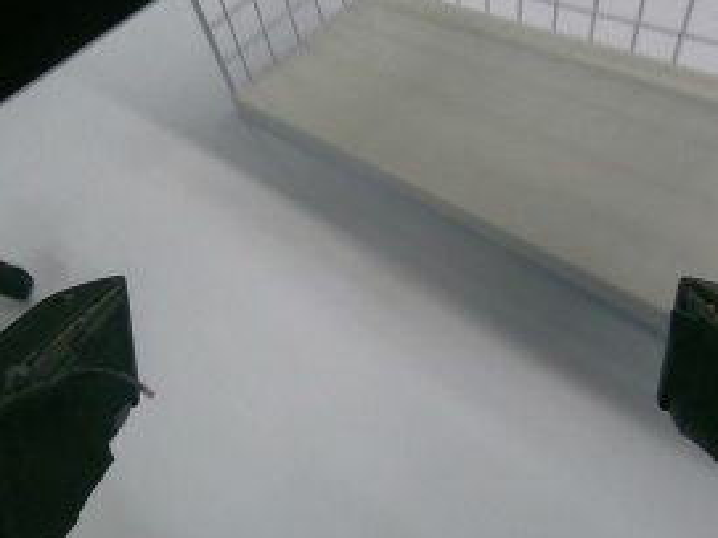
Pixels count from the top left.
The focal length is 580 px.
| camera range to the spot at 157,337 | 305 mm |
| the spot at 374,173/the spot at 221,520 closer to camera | The spot at 221,520 |
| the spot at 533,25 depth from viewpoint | 373 mm |
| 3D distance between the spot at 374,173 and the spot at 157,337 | 150 mm |
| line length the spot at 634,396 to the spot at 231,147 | 279 mm |
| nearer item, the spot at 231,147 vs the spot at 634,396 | The spot at 634,396 |
